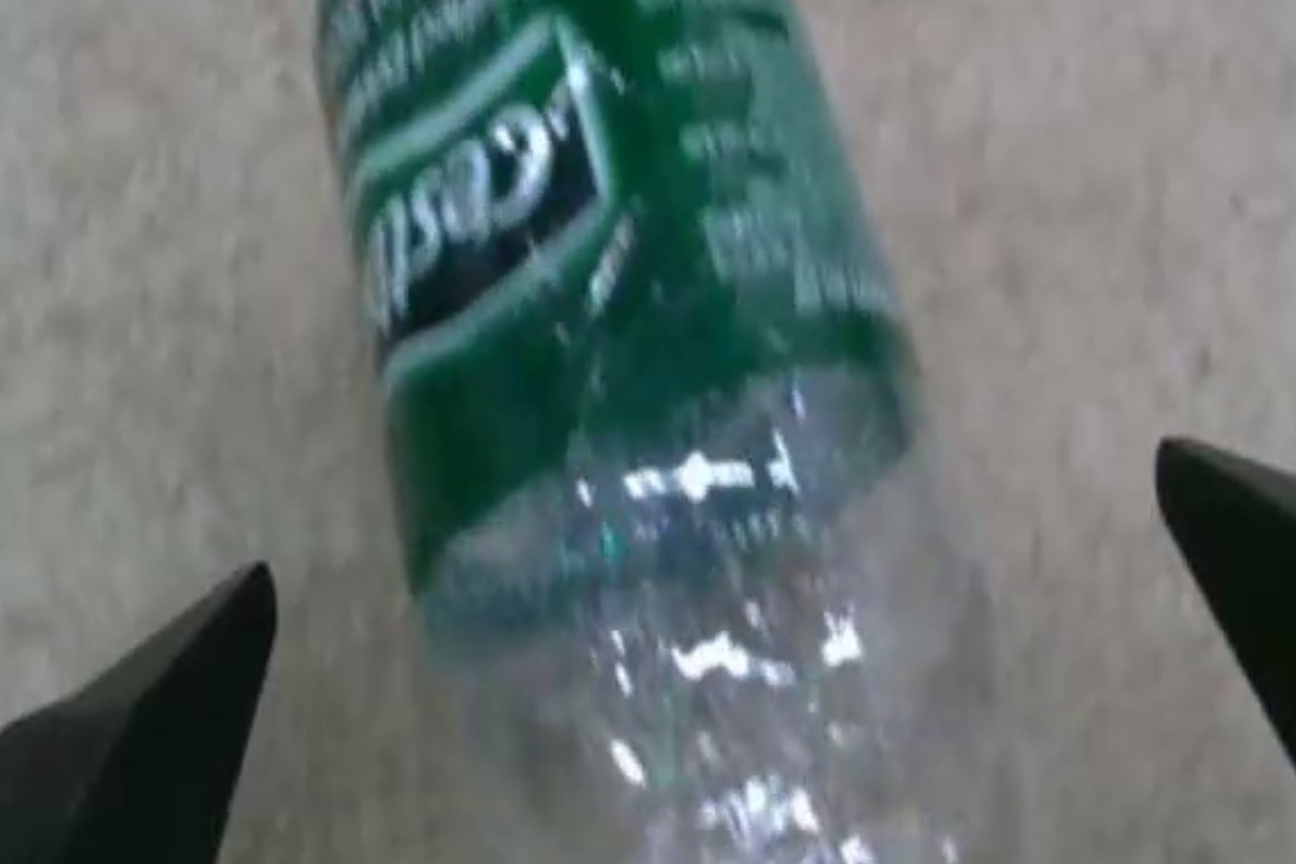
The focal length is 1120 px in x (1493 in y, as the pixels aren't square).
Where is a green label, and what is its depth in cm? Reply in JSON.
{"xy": [609, 230], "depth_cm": 10.0}
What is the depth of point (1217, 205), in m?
0.188
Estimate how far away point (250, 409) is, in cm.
14.9
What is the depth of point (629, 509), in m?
0.100
